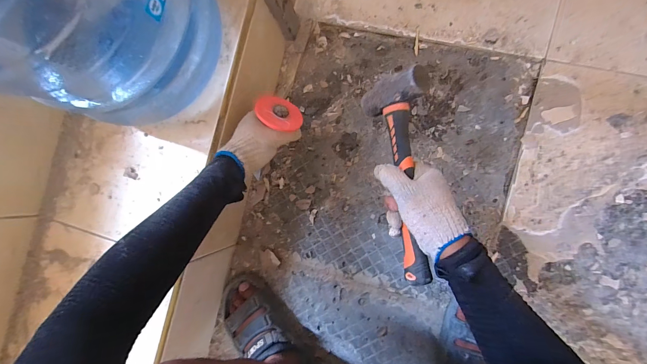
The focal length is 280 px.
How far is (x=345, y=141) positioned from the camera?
0.593 m

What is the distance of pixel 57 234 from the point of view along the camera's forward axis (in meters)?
0.486

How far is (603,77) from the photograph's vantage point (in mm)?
504

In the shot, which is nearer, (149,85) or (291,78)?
(149,85)

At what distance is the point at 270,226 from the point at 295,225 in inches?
2.28

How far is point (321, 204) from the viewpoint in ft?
1.951

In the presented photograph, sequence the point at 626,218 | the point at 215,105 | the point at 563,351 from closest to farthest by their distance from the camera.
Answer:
the point at 563,351
the point at 215,105
the point at 626,218

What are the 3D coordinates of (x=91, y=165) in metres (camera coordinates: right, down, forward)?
(-0.395, -0.028, 0.481)

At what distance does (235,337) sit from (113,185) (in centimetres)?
36.0

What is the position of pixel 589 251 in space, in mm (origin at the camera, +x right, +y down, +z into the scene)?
(485, 127, 515)

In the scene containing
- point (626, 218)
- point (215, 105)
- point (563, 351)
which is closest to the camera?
point (563, 351)

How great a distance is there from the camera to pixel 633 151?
496mm

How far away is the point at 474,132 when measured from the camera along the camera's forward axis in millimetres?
552

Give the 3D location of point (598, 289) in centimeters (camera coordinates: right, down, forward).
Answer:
(49.6, 19.4, 51.0)

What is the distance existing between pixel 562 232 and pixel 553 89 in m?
0.264

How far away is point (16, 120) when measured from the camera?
0.428m

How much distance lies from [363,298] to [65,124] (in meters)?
0.629

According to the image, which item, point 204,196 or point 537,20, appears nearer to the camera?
point 204,196

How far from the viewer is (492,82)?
0.548 metres

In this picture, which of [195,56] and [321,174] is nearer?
[195,56]

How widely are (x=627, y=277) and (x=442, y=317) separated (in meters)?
0.329

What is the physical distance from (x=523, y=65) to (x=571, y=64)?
0.251 ft

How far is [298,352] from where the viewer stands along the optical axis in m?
0.585
